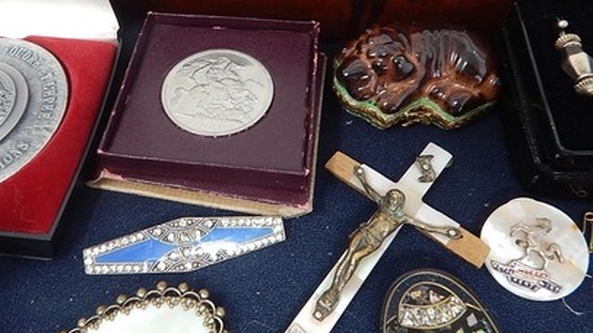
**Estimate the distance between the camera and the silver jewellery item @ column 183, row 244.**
Somewhere near 25.4 cm.

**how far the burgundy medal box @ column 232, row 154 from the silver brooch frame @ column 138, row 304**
Estimated: 5.6 cm.

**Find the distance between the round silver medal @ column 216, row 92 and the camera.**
Depth: 26.4 cm.

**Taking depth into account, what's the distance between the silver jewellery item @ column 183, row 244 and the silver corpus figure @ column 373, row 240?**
Straight line: 6.2 cm.

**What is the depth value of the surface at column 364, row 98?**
Depth: 26.7 cm.

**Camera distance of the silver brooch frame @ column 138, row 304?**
Roughly 24.0 cm from the viewpoint.

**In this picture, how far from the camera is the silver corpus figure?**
The silver corpus figure sits about 24.1 cm away.

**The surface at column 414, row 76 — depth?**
About 25.9 cm from the camera.

